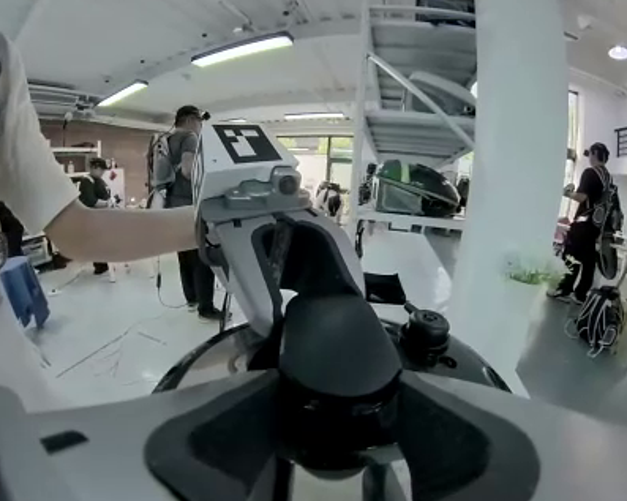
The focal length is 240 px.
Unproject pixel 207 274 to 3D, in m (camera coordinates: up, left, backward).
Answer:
(-0.184, 0.846, -1.846)

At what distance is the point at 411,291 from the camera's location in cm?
120.5

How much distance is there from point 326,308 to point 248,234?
3.28 inches

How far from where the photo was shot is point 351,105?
4.150 m

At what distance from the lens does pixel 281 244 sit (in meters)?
0.210

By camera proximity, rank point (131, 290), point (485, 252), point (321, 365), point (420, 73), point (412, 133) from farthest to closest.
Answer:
point (131, 290) → point (412, 133) → point (420, 73) → point (485, 252) → point (321, 365)

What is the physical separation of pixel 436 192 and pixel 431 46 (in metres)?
0.727

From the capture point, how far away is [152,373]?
133.5cm

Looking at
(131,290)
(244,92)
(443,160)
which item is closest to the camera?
(443,160)

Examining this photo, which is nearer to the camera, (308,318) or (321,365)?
(321,365)

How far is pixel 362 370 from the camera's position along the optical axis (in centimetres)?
8.9

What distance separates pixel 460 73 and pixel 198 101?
5125 millimetres

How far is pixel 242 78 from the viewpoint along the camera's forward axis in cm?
349.0

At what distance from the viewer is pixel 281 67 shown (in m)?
3.151

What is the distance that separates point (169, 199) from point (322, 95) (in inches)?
145.70

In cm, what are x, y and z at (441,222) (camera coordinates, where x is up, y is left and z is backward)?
(12.2, -52.6, -89.8)

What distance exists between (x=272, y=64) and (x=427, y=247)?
3374mm

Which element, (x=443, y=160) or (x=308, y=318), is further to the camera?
(x=443, y=160)

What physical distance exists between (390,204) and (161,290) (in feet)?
8.581

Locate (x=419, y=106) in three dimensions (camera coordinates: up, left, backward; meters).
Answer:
(0.619, -0.435, -0.869)

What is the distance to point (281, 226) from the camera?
207 millimetres

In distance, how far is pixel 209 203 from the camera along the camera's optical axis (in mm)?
188

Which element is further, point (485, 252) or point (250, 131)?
point (485, 252)
